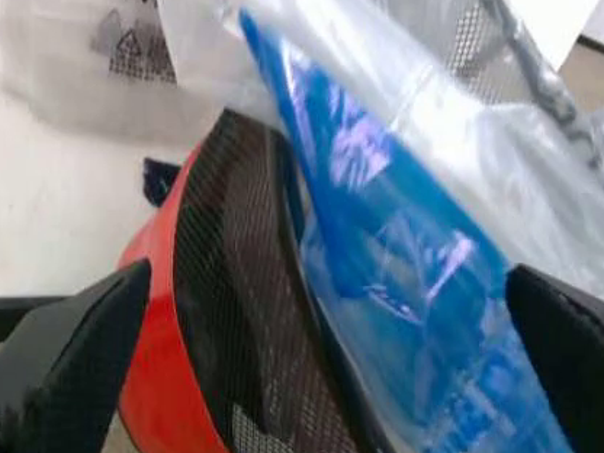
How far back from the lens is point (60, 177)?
Its depth is about 464mm.
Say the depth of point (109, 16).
Its depth is about 396mm.
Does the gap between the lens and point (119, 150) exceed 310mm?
yes
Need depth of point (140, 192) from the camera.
Point (140, 192) sits about 511mm away.
